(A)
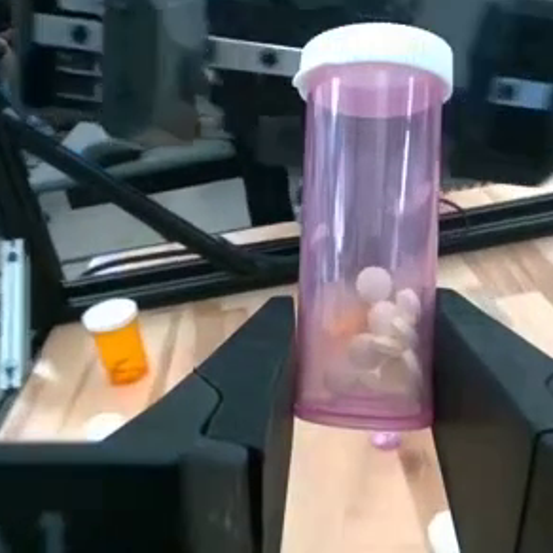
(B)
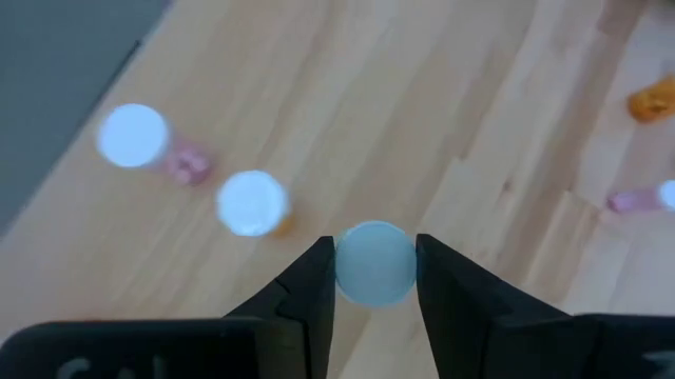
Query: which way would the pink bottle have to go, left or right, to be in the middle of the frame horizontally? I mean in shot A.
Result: Left.
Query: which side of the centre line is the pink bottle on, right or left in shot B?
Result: Left.
